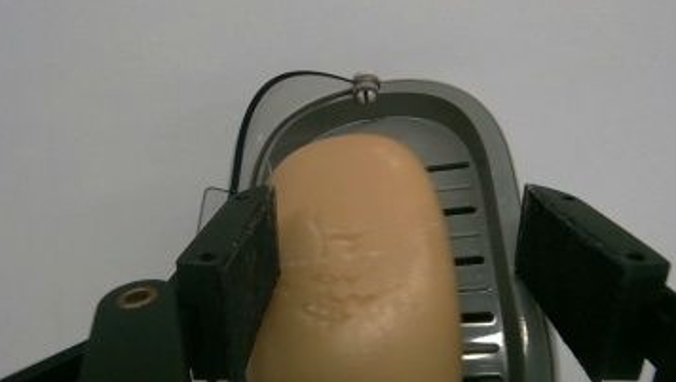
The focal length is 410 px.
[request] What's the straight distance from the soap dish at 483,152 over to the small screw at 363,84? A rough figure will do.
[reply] 45 mm
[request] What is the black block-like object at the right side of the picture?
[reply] It is one of the gripper's jaws.
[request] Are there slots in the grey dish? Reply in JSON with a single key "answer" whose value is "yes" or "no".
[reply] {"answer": "yes"}
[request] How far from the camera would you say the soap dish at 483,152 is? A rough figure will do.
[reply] 125 mm
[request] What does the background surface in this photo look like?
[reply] It is a plain, smooth, pale grey or white surface.
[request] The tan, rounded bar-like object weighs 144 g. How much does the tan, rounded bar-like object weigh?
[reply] It weighs 144 g.
